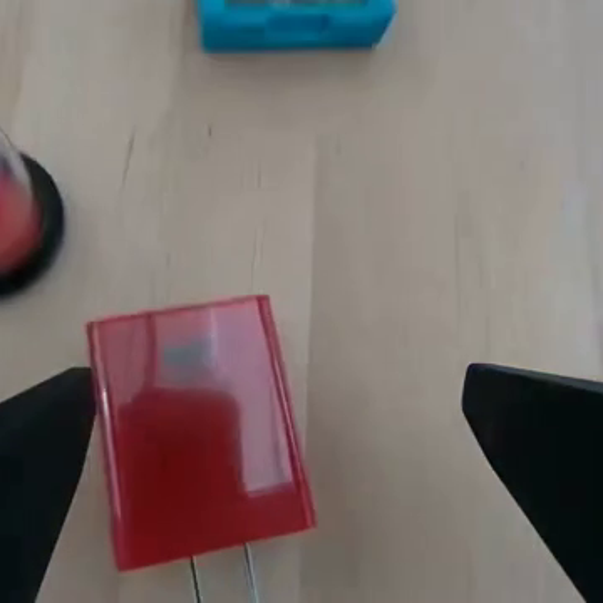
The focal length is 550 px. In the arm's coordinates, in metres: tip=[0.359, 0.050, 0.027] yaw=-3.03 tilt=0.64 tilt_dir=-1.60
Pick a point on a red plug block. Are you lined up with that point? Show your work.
Red plug block: pixel (196, 426)
Going straight down, the gripper lands at: (272, 397)
Error right in the picture ~ -0.017 m
Error up in the picture ~ -0.006 m
Picture right, in the arm's axes = (cos(yaw), sin(yaw)) = (cos(-3.03), sin(-3.03)) = (-0.994, -0.111)
Picture up, in the arm's axes = (-sin(yaw), cos(yaw)) = (0.111, -0.994)
Move = error right * picture right + error up * picture up = -0.017 * (-0.994, -0.111) + (-0.006) * (0.111, -0.994) = (0.016, 0.008) m
Target = tip + move = (0.359, 0.050) + (0.016, 0.008) = (0.375, 0.058) m
Length of the move = sqrt(0.016**2 + 0.008**2) = 0.018 m
Lined up (within 0.02 m)? 0.018 < 0.02, so yes
